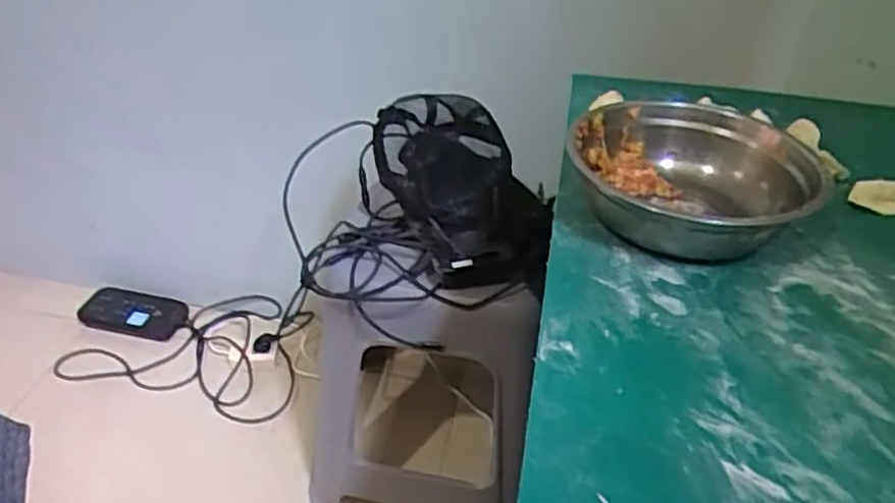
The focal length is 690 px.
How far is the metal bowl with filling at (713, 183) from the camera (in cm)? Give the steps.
Edges: (567, 153), (834, 185)
Physical span ≈ 22.5 cm
Span in pixels = √((834 − 567)² + (185 − 153)²) = 269 px
Distance = focal length × physical span ÷ span in pixels = 690 × 22.5 ÷ 269 = 57.7 cm
